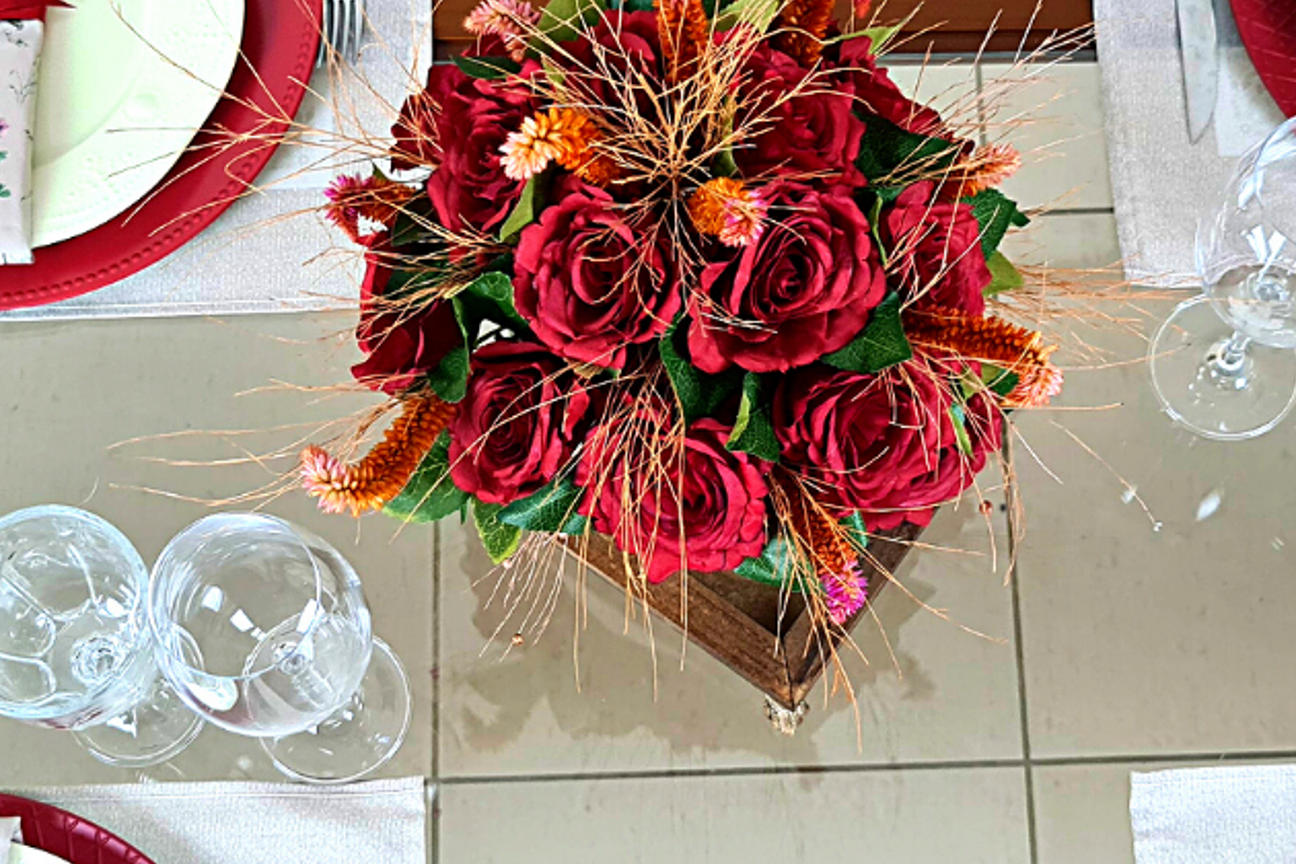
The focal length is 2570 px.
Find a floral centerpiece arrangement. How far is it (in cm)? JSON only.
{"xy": [686, 284], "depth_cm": 94.3}
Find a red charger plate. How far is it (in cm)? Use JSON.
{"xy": [237, 108], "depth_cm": 127.0}
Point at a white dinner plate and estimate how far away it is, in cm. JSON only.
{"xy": [89, 50], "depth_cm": 126.5}
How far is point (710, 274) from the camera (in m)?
0.935
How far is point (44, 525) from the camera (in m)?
1.215
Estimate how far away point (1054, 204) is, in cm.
128.1
